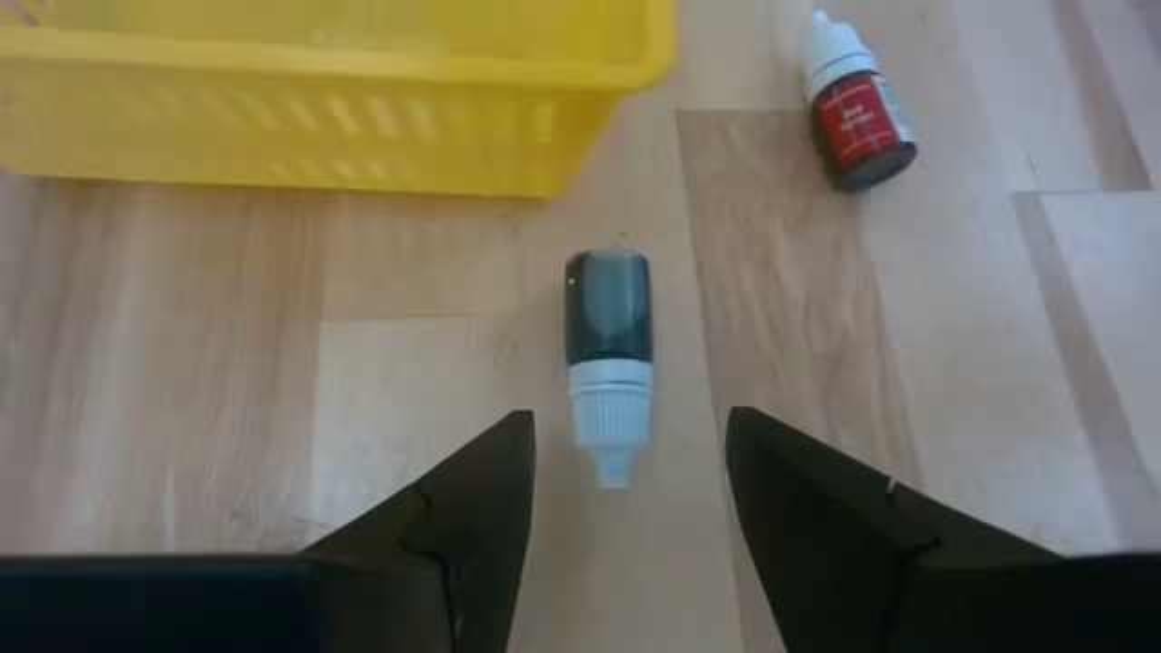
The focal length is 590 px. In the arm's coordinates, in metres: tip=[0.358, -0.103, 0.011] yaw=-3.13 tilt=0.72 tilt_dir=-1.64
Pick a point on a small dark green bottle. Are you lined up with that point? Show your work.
Small dark green bottle: pixel (608, 354)
Going straight down, the gripper lands at: (631, 444)
Offset right in the picture: about -0.005 m
Offset up in the picture: about 0.017 m
Picture right, in the arm's axes = (cos(yaw), sin(yaw)) = (cos(-3.13), sin(-3.13)) = (-1.000, -0.012)
Picture up, in the arm's axes = (-sin(yaw), cos(yaw)) = (0.012, -1.000)
Move = offset right * picture right + offset up * picture up = -0.005 * (-1.000, -0.012) + 0.017 * (0.012, -1.000) = (0.005, -0.017) m
Goal = tip + move = (0.358, -0.103) + (0.005, -0.017) = (0.363, -0.120) m
Distance to move = sqrt(0.005^2 + (-0.017)^2) = 0.018 m
Lined up (within 0.02 m)? 0.018 < 0.02, so yes
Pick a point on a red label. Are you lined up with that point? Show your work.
Red label: pixel (855, 124)
Going straight down, the gripper lands at: (631, 444)
Offset right in the picture: about 0.057 m
Offset up in the picture: about 0.076 m
Picture right, in the arm's axes = (cos(yaw), sin(yaw)) = (cos(-3.13), sin(-3.13)) = (-1.000, -0.012)
Picture up, in the arm's axes = (-sin(yaw), cos(yaw)) = (0.012, -1.000)
Move = offset right * picture right + offset up * picture up = 0.057 * (-1.000, -0.012) + 0.076 * (0.012, -1.000) = (-0.056, -0.077) m
Goal = tip + move = (0.358, -0.103) + (-0.056, -0.077) = (0.302, -0.180) m
Distance to move = sqrt((-0.056)^2 + (-0.077)^2) = 0.095 m
Lined up (within 0.02 m)? 0.095 >= 0.02, so no
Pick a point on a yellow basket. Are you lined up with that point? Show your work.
Yellow basket: pixel (327, 109)
Going straight down, the gripper lands at: (631, 444)
Offset right in the picture: about -0.055 m
Offset up in the picture: about 0.051 m
Picture right, in the arm's axes = (cos(yaw), sin(yaw)) = (cos(-3.13), sin(-3.13)) = (-1.000, -0.012)
Picture up, in the arm's axes = (-sin(yaw), cos(yaw)) = (0.012, -1.000)
Move = offset right * picture right + offset up * picture up = -0.055 * (-1.000, -0.012) + 0.051 * (0.012, -1.000) = (0.056, -0.050) m
Goal = tip + move = (0.358, -0.103) + (0.056, -0.050) = (0.414, -0.153) m
Distance to move = sqrt(0.056^2 + (-0.050)^2) = 0.075 m
Lined up (within 0.02 m)? 0.075 >= 0.02, so no
